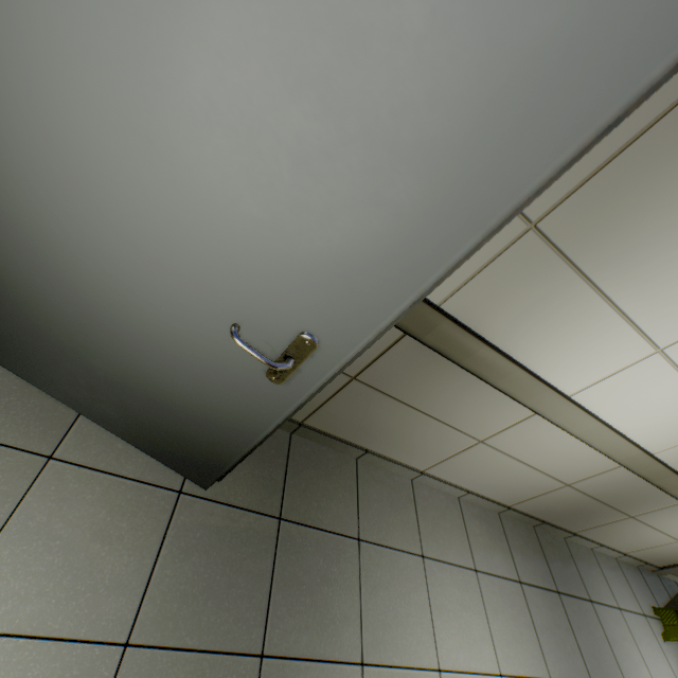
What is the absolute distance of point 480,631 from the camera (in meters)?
2.00

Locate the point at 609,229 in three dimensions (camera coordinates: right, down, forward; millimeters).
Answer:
(933, -378, 1169)

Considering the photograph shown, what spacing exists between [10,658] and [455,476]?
2301 millimetres

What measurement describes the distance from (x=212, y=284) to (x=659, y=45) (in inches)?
37.3

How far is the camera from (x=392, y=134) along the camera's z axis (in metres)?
0.63

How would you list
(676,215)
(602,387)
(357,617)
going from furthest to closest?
(602,387)
(357,617)
(676,215)

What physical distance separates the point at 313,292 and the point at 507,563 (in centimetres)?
278

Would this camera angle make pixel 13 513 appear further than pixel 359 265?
Yes

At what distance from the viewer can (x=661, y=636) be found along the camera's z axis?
10.6 feet

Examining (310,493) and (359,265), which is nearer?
(359,265)

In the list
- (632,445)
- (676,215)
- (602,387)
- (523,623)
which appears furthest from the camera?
(523,623)

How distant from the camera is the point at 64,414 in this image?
1402 mm

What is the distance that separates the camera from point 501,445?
2.14 meters

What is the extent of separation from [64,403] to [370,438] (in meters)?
1.54

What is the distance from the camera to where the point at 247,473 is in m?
1.73

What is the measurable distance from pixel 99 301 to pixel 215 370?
402 millimetres

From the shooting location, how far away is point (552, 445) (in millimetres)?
2133

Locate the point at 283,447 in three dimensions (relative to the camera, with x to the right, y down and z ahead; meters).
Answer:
(-0.32, 0.62, 1.95)

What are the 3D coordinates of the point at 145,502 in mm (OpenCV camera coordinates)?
(-793, 671, 1390)

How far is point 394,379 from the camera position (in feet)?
5.65

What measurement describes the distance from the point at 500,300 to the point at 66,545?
184 cm

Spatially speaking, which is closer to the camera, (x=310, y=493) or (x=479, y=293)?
(x=479, y=293)

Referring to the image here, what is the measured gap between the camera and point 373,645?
1.59 metres
